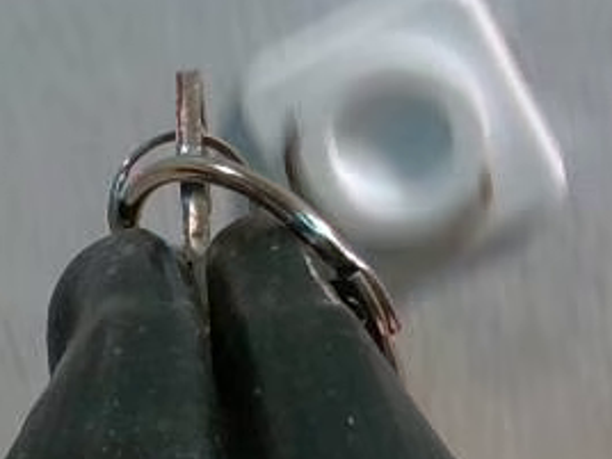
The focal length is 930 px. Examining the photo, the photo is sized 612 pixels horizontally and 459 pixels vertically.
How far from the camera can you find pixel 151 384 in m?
0.066

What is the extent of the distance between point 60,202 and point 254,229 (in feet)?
0.169

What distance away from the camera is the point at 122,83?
15.0cm

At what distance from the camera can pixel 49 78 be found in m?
0.154

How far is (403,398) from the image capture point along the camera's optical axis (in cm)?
7.2

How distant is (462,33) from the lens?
0.440ft

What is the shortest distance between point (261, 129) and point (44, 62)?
0.041 metres

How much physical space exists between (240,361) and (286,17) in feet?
0.255

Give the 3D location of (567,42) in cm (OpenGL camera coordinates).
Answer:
(3.4, 2.5, -13.4)

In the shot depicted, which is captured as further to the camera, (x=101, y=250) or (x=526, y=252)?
(x=526, y=252)

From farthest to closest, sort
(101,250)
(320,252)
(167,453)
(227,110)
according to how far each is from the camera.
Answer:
1. (227,110)
2. (320,252)
3. (101,250)
4. (167,453)

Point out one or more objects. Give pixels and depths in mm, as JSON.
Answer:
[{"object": "keys", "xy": [199, 170], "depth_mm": 129}]

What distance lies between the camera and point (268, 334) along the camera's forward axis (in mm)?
75

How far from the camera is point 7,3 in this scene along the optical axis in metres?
0.153

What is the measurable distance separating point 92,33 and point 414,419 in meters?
0.102

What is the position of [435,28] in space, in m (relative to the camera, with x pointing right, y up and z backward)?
(0.017, 0.028, -0.134)

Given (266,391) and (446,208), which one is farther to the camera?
(446,208)

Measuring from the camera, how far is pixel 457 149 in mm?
139
